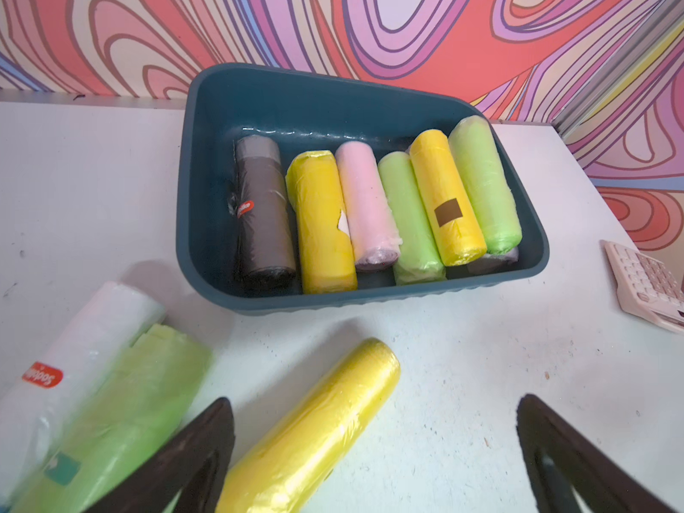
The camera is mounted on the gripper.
Query: If a sheet were pulled sideways across the picture so it covered the grey roll at (265, 213) before the labelled yellow roll at (446, 199), which side would it come from, left or right?
Result: Left
Query: After swapping the positions of the labelled yellow roll at (446, 199) and the white roll at (62, 356) in an editor, which side of the labelled yellow roll at (446, 199) is the white roll at (62, 356) on, left or right?
Result: Right
Query: Which horizontal direction in the camera image points from the pink roll at (366, 199) toward the white roll at (62, 356): left or right?
Result: Left
